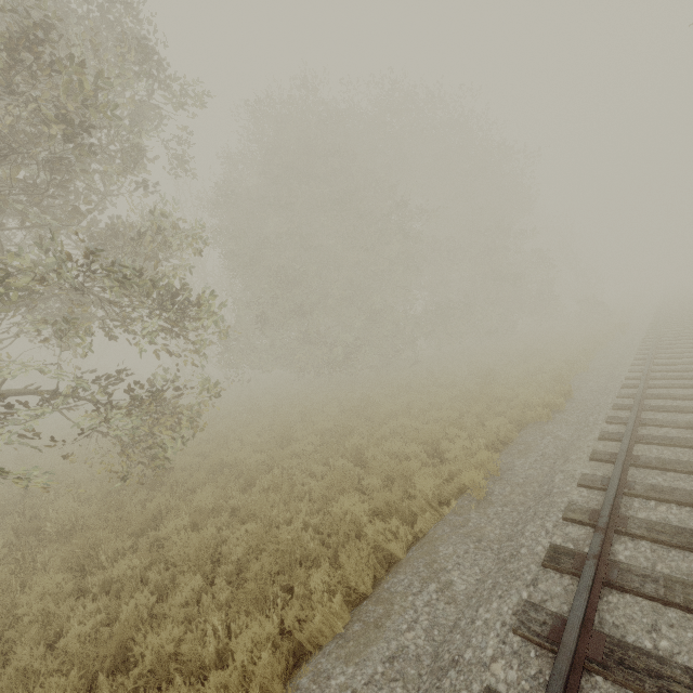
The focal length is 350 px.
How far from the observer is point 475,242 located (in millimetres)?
23797

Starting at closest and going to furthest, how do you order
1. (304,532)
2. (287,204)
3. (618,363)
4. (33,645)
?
(33,645) → (304,532) → (618,363) → (287,204)

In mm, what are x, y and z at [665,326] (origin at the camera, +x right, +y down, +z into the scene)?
(16868, -1060, 18328)

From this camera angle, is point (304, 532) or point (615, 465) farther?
point (304, 532)

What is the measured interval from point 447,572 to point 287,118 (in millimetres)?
21491

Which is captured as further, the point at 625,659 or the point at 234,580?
the point at 234,580

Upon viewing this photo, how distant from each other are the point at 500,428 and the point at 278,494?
5947 millimetres

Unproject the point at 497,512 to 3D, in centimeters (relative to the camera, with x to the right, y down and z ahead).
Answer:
(230, 253, 528)

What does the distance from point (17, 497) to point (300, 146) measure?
18.9m

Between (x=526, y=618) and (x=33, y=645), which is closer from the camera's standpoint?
(x=526, y=618)

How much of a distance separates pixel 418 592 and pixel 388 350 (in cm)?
1647

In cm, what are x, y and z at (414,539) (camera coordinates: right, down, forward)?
(109, 311, 558)

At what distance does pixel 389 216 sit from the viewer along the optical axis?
1800cm

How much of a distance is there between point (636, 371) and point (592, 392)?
2078 millimetres

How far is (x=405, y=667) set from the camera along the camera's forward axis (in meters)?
3.21

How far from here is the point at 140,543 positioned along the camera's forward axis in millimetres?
6797

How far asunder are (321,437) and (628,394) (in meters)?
8.36

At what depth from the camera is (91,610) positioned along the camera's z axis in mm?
5141

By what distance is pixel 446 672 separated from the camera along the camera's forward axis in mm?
3010

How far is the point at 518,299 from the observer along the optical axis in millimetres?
26375

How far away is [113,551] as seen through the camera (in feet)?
21.0

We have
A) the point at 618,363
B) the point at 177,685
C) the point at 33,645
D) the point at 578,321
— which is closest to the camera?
the point at 177,685

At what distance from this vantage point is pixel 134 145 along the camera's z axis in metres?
7.34
